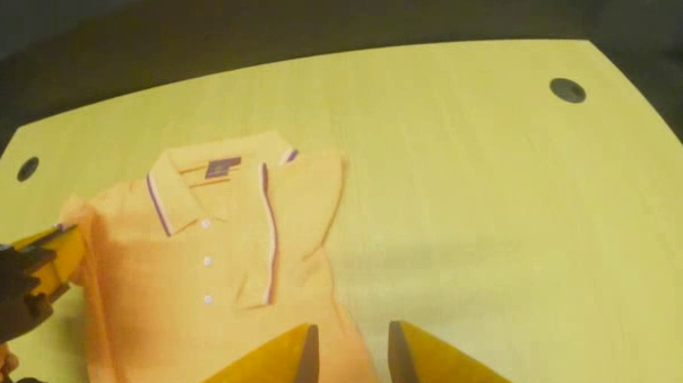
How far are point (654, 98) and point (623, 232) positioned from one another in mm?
441

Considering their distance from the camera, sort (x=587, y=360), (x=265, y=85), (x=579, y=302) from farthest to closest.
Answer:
(x=265, y=85) > (x=579, y=302) > (x=587, y=360)

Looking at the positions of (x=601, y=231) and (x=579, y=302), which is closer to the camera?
(x=579, y=302)

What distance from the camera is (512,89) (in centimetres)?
44.4

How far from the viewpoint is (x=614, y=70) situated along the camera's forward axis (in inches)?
17.81

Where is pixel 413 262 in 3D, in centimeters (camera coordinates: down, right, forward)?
(7.2, 6.3, 31.2)

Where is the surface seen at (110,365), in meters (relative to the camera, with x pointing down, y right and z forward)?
(0.186, -0.216, 0.251)

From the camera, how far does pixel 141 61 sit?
0.49 metres

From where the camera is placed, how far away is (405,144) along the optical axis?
405 millimetres

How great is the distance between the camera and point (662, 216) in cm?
29.1

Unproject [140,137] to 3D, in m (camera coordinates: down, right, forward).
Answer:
(-0.087, -0.293, 0.467)

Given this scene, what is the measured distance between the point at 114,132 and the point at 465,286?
539 millimetres

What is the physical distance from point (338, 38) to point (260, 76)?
5.40 inches

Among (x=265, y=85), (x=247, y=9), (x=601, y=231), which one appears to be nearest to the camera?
(x=601, y=231)

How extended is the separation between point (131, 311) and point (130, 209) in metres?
0.14

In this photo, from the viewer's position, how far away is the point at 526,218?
32.5 cm

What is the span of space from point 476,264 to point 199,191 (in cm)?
30.2

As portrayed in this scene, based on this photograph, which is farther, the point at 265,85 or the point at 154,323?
the point at 265,85

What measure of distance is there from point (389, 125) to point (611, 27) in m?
0.48

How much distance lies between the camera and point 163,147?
17.58 inches

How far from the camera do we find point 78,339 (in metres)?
0.28

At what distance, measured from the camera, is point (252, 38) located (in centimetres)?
49.3

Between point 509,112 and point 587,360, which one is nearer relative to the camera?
point 587,360
